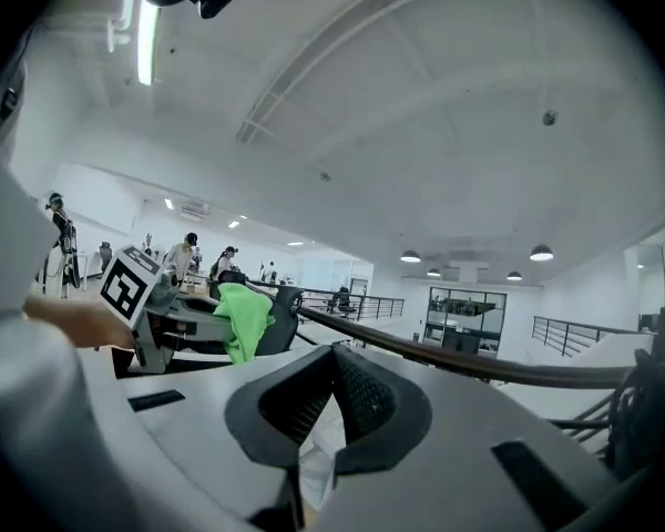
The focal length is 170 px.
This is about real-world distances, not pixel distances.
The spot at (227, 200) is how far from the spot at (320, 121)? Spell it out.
two hundred twelve centimetres
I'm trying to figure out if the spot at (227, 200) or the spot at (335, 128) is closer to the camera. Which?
the spot at (335, 128)
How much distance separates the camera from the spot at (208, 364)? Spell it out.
thirty-one centimetres
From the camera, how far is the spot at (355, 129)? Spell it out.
two hundred twenty-one centimetres
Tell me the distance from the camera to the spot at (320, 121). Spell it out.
two hundred fifteen centimetres
